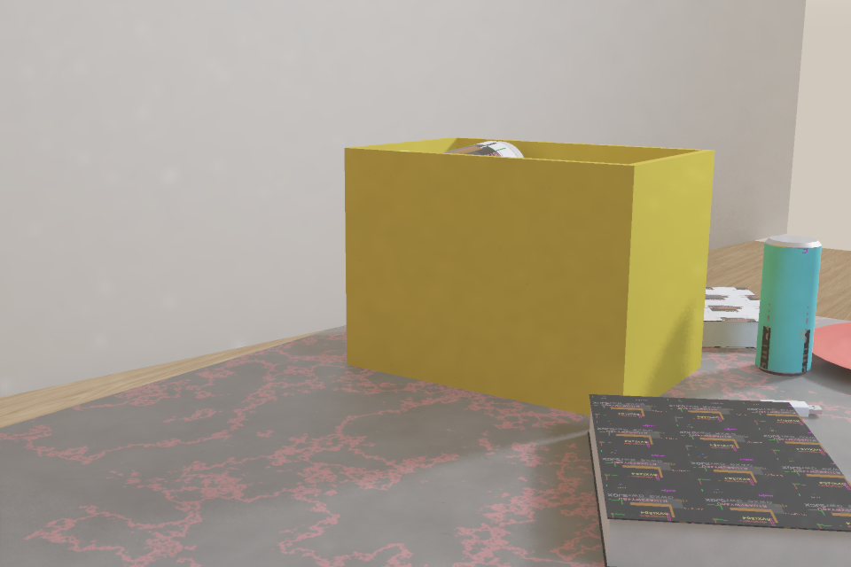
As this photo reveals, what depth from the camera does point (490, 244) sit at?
906mm

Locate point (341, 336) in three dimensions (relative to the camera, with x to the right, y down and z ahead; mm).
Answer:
(-94, 59, 1135)

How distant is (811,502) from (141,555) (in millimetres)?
417

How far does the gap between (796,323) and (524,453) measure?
35.3cm

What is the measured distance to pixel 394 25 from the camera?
11.677 ft

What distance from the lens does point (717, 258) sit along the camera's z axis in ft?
16.285

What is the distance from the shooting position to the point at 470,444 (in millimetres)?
812

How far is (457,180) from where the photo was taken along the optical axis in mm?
914

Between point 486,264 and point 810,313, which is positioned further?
point 810,313

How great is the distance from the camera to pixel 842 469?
766 mm

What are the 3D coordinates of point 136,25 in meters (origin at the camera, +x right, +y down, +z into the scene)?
(-0.836, -0.748, 2.915)

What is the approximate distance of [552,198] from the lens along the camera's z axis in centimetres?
86.4

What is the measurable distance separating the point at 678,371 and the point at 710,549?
15.06 inches

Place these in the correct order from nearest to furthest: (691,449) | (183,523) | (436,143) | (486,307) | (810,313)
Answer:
1. (183,523)
2. (691,449)
3. (486,307)
4. (810,313)
5. (436,143)

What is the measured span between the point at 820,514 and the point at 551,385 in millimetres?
317

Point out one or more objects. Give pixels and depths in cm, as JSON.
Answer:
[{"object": "can", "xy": [788, 305], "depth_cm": 97.9}]

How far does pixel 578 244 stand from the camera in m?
0.857
